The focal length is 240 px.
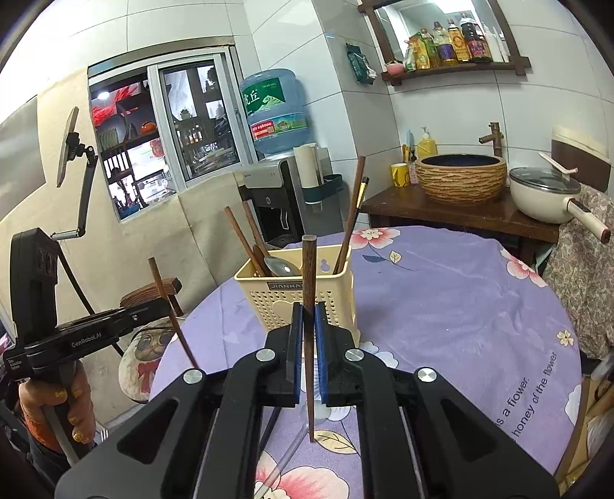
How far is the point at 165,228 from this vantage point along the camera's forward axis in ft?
3.051

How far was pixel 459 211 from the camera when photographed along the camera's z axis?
0.654 meters

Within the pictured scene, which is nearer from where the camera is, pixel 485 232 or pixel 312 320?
pixel 312 320

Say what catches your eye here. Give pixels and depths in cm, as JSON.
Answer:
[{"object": "metal spoon", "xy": [280, 265], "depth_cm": 30.3}]

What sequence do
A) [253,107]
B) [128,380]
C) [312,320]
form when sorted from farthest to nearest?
[253,107], [128,380], [312,320]

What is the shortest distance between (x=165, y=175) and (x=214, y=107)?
44.6cm

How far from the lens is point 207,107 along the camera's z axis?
1.015 metres

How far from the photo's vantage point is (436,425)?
0.044 metres

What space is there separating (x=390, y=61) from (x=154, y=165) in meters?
1.287

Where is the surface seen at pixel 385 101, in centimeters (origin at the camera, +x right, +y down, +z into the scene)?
(40.6, -75.0, 99.7)

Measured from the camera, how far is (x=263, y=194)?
1040 mm

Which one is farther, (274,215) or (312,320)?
(274,215)

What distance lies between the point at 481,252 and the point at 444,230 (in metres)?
0.158

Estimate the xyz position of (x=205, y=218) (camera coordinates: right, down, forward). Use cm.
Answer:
(-48.3, -14.0, 104.5)

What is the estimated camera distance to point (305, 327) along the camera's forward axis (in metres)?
0.117

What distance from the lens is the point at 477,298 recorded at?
1.048 feet

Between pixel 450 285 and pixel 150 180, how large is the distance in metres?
1.277

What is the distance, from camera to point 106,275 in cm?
76.7
